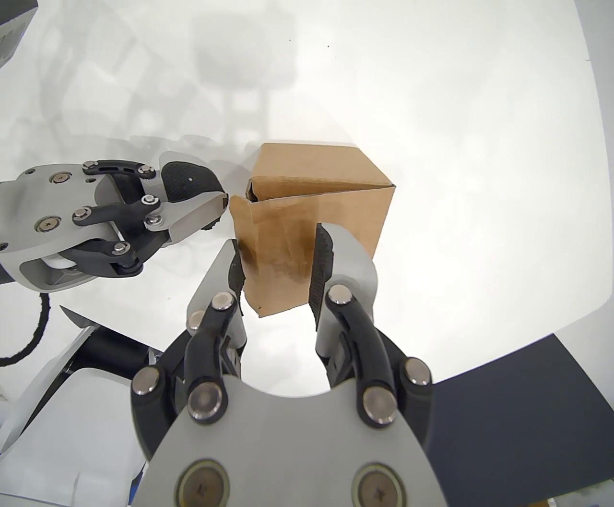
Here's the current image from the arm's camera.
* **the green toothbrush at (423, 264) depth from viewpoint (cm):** no green toothbrush in this image
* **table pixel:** (432, 95)
